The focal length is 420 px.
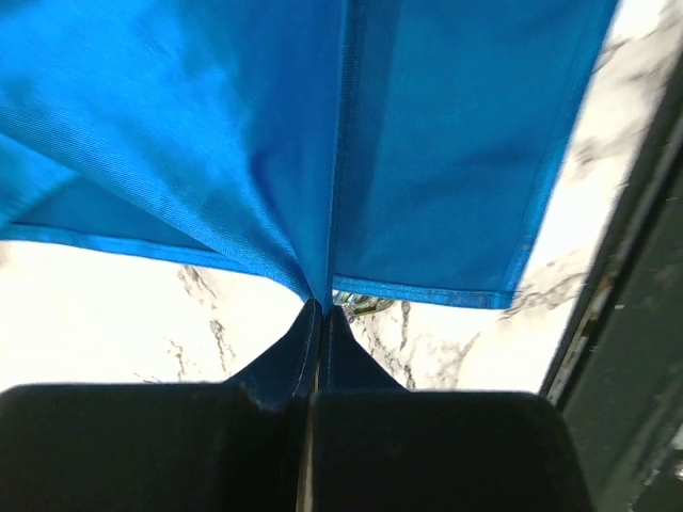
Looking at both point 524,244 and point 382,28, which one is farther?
point 524,244

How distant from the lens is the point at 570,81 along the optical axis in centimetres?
15.9

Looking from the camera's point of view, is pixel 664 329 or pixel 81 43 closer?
pixel 81 43

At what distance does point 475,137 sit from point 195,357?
17.5 cm

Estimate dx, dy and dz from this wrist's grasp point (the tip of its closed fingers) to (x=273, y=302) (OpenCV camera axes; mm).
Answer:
(-28, 2, 57)

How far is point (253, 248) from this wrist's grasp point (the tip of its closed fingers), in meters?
0.051

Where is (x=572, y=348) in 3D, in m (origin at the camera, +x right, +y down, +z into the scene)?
(0.115, 0.044, 0.208)

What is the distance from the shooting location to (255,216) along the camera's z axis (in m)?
0.178

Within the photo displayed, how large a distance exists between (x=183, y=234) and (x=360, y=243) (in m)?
0.081

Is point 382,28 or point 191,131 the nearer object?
point 382,28

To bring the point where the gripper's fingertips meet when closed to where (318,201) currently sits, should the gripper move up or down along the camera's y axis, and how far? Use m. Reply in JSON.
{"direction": "up", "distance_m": 0.043}

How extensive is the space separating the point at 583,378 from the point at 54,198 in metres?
0.273

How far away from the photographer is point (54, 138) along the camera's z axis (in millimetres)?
172

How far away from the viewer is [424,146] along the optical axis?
16.8 cm

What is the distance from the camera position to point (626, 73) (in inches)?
6.22

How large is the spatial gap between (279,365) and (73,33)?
0.161 metres

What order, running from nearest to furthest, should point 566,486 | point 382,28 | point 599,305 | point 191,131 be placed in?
point 566,486 < point 382,28 < point 191,131 < point 599,305

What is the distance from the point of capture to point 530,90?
6.28 inches

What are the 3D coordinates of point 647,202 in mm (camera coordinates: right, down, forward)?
(130, -25, 178)

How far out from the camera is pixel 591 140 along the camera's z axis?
168mm

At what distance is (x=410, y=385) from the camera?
0.222 meters

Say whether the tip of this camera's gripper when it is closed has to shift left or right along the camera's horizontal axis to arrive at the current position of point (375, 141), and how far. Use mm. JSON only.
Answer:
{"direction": "right", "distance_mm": 19}

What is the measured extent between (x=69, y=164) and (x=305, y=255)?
0.109m

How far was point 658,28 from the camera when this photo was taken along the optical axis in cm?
15.2

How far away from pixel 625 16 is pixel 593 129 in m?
0.040

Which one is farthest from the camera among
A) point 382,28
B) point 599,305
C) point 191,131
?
point 599,305

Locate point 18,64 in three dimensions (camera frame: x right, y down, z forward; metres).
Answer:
(-0.130, -0.079, 0.165)
